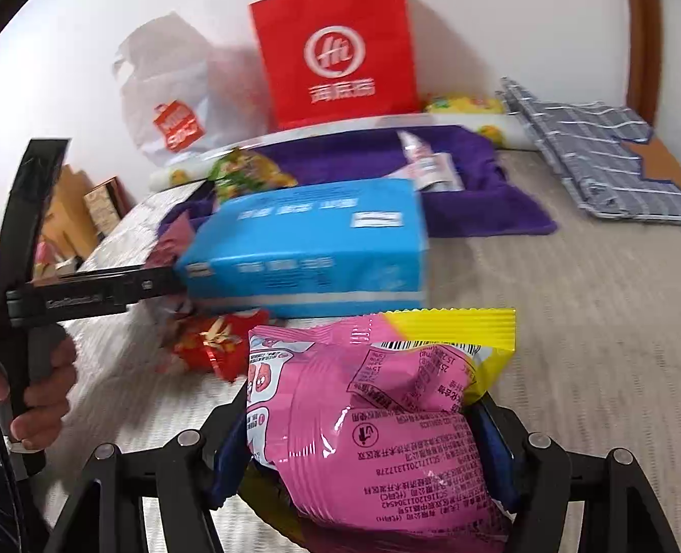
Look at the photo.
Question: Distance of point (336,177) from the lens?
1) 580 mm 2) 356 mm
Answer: 2

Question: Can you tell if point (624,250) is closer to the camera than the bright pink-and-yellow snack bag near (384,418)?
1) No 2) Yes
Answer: 1

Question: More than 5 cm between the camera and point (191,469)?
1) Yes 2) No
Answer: 1

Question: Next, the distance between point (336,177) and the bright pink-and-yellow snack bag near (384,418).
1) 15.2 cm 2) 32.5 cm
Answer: 2

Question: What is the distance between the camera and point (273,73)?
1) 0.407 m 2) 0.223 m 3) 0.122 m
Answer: 1

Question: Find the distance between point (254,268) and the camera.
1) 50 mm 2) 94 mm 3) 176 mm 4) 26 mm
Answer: 3

